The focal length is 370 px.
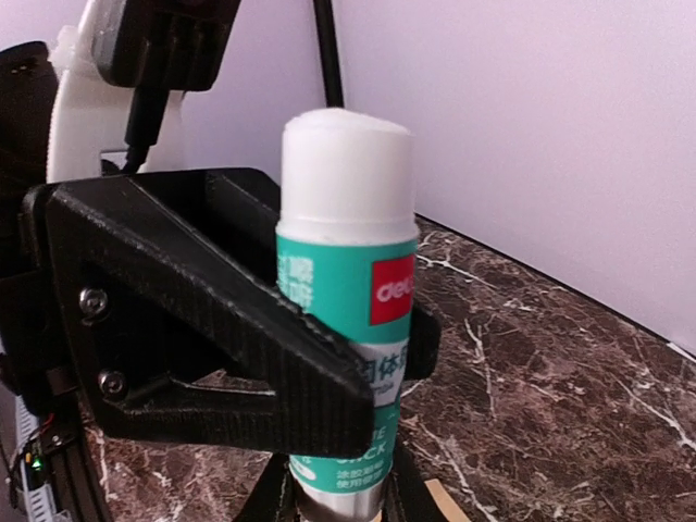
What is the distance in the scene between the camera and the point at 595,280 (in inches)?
19.96

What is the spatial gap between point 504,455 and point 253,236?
0.383 m

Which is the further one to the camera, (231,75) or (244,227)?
(231,75)

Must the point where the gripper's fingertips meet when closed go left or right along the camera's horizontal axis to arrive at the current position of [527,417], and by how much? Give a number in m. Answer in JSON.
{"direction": "right", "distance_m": 0.222}

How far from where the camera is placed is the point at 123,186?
0.076 meters

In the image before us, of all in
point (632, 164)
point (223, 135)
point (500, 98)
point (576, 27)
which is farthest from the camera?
point (223, 135)

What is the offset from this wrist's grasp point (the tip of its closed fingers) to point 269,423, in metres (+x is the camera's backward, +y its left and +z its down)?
(0.033, 0.012, -0.024)

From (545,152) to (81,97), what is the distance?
57.9 cm

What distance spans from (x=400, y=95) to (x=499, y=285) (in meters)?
0.403

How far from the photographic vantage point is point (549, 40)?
0.400 metres

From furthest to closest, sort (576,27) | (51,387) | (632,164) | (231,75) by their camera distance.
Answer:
1. (231,75)
2. (632,164)
3. (576,27)
4. (51,387)

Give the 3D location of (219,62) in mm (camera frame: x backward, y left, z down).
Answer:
(-94, 35, -58)

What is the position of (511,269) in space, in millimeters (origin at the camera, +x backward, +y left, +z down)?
(-587, -295, 12)

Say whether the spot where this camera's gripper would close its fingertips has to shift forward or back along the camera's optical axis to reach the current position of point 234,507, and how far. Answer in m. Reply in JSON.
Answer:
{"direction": "forward", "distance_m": 0.233}

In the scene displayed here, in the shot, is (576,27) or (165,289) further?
(576,27)

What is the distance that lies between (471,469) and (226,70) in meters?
0.751

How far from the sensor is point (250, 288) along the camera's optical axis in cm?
6.1

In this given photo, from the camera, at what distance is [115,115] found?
94 millimetres

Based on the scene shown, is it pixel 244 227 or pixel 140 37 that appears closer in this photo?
pixel 140 37

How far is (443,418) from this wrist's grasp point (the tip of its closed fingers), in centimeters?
34.8

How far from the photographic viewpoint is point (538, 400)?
38.6cm

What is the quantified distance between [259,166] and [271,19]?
321 millimetres

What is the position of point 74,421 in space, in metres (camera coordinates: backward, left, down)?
(-0.407, 0.376, 0.227)

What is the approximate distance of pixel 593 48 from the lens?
14.05 inches

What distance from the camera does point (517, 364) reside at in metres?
0.434

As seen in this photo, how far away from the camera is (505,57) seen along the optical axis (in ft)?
1.537
